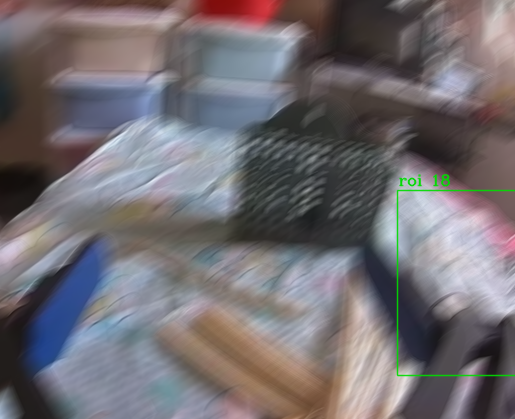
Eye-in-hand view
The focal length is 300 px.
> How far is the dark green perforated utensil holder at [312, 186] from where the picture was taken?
roughly 12.4 inches
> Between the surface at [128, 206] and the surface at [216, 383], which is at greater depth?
the surface at [128, 206]
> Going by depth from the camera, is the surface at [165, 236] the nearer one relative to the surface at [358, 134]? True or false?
true
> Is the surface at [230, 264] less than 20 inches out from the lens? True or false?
true
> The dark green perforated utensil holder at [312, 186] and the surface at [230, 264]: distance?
roughly 4.6 inches
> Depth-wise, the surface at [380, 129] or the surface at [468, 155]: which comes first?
the surface at [380, 129]
